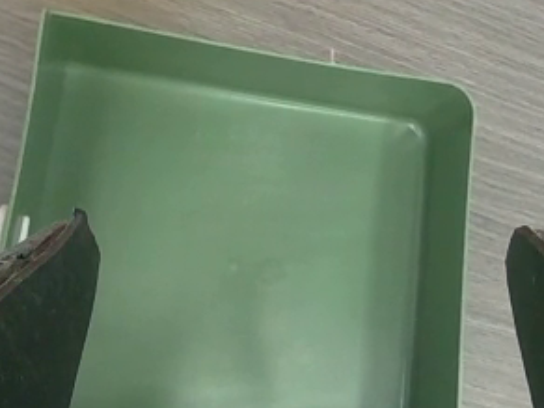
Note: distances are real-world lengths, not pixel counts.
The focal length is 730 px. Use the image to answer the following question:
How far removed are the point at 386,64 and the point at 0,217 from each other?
0.210 meters

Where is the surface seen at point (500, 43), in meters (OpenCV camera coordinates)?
(0.131, -0.092, 0.406)

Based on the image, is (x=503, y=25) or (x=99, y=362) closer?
(x=99, y=362)

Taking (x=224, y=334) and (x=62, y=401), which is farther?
(x=224, y=334)

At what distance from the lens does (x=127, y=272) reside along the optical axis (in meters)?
0.356

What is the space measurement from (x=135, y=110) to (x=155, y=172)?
33mm

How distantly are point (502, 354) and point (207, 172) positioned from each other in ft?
0.585

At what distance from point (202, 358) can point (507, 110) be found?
211 millimetres

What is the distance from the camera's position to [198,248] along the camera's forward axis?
1.189 ft

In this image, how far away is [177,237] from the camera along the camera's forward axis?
362 mm

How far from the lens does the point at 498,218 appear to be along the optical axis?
389 millimetres

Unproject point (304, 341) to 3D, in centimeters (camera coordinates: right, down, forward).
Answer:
(1.6, 6.7, 36.2)

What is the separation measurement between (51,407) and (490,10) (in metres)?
0.356

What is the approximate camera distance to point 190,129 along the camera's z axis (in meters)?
0.371

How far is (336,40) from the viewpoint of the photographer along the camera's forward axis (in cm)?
39.1

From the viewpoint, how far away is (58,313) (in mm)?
130

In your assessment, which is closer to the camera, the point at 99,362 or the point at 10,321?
the point at 10,321

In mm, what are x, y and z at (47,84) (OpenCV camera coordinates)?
(-100, -53, 329)

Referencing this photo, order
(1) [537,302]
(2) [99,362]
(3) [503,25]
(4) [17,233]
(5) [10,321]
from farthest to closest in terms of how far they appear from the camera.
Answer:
1. (3) [503,25]
2. (2) [99,362]
3. (4) [17,233]
4. (1) [537,302]
5. (5) [10,321]

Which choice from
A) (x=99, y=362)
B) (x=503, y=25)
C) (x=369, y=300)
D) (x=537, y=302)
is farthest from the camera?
(x=503, y=25)

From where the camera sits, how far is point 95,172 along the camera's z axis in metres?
0.361

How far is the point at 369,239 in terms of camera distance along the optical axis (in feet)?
1.232

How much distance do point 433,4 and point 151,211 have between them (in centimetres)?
19.4
